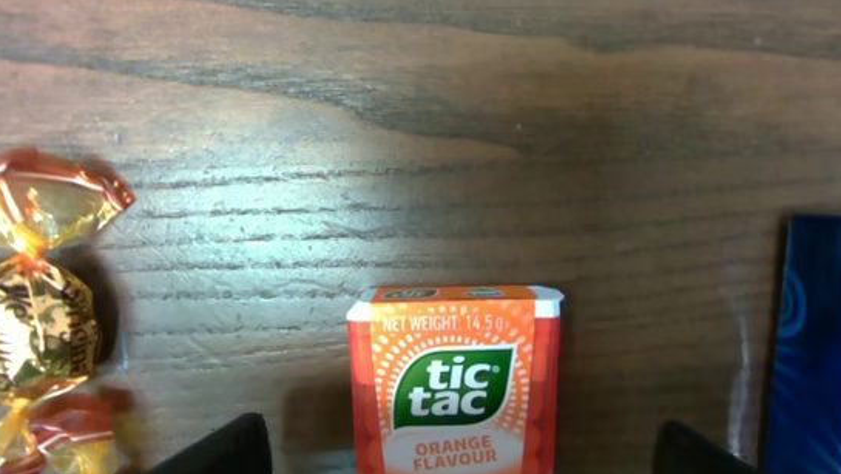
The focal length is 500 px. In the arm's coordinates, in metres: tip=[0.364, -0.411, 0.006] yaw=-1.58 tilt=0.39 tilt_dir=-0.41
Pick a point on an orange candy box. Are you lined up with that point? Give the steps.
Orange candy box: pixel (454, 436)
Where the gripper would land: (451, 450)
Gap right in the image ≈ 0.000 m
Gap up in the image ≈ 0.005 m
Image right, in the arm's axes = (cos(yaw), sin(yaw)) = (cos(-1.58), sin(-1.58)) = (-0.009, -1.000)
Image up, in the arm's axes = (-sin(yaw), cos(yaw)) = (1.000, -0.009)
Move = gap right × image right + gap up × image up = 0.000 × (-0.009, -1.000) + 0.005 × (1.000, -0.009) = (0.005, 0.000) m
Goal = tip + move = (0.364, -0.411) + (0.005, 0.000) = (0.369, -0.411) m
Distance to move = √(0.005² + 0.000²) = 0.005 m
Lined up (within 0.02 m)? 0.005 < 0.02, so yes
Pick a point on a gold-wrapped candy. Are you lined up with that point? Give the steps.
Gold-wrapped candy: pixel (30, 326)
Where the gripper would land: (451, 450)
Gap right in the image ≈ -0.075 m
Gap up in the image ≈ 0.024 m
Image right, in the arm's axes = (cos(yaw), sin(yaw)) = (cos(-1.58), sin(-1.58)) = (-0.009, -1.000)
Image up, in the arm's axes = (-sin(yaw), cos(yaw)) = (1.000, -0.009)
Move = gap right × image right + gap up × image up = -0.075 × (-0.009, -1.000) + 0.024 × (1.000, -0.009) = (0.025, 0.075) m
Goal = tip + move = (0.364, -0.411) + (0.025, 0.075) = (0.389, -0.336) m
Distance to move = √(0.025² + 0.075²) = 0.079 m
Lined up (within 0.02 m)? 0.079 ≥ 0.02, so no
